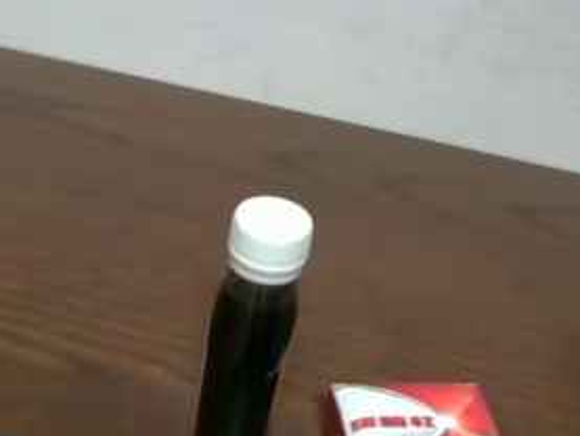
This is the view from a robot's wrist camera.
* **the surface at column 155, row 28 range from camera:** 22.6 in.
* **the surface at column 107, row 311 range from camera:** 14.1 in.
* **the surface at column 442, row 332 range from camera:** 15.4 in.
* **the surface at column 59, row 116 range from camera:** 20.4 in.
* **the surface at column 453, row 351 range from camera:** 14.9 in.
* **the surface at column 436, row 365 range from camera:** 14.4 in.
